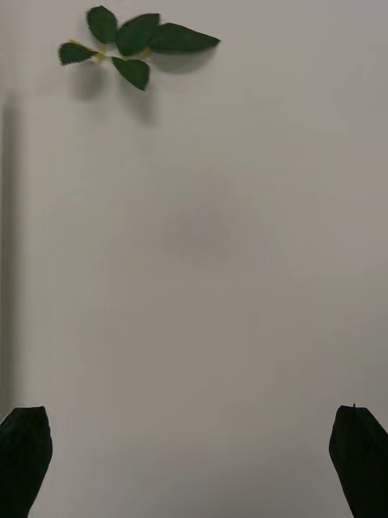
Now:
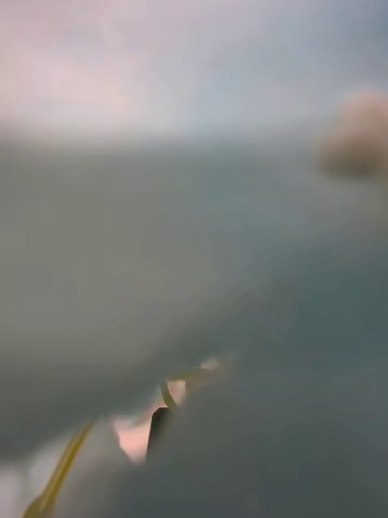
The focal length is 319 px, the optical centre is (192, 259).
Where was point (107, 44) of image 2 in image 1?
out of view
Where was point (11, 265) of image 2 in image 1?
out of view
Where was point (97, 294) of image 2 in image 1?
out of view
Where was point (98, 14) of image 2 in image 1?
out of view
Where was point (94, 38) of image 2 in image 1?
out of view
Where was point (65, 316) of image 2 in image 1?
out of view
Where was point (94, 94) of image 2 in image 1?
out of view
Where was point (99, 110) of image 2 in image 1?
out of view
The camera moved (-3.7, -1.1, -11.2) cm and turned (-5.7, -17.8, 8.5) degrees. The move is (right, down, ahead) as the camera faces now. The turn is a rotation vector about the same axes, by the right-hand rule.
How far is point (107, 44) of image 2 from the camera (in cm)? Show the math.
Match in image 1: out of view, so can't triangulate
Depth by eye ≈ 42.6 cm
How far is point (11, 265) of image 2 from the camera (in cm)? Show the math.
Match in image 1: out of view, so can't triangulate
Depth by eye ≈ 42.0 cm
